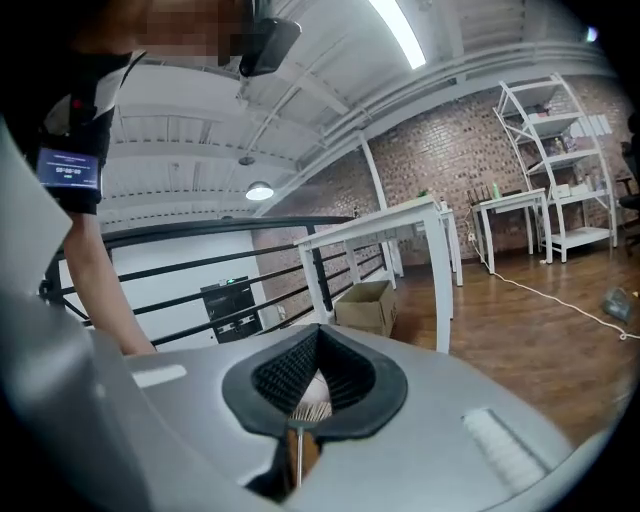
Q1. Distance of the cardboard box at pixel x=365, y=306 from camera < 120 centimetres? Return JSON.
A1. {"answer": true}

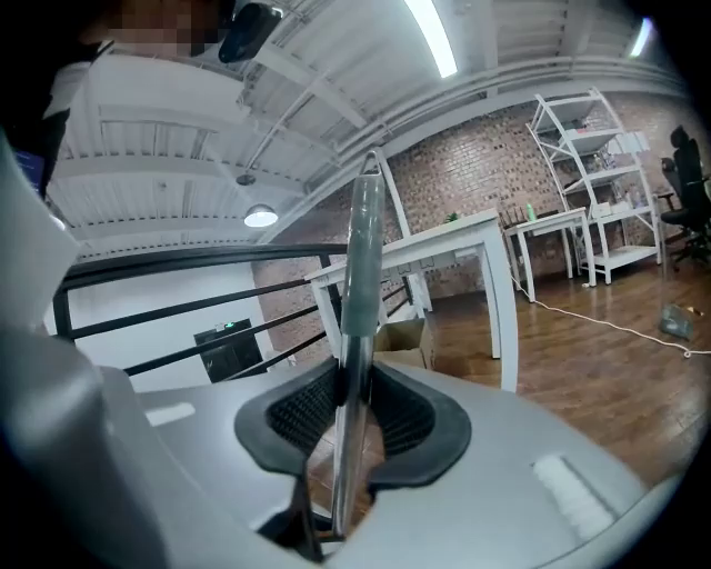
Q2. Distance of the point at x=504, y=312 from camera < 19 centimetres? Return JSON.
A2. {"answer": false}

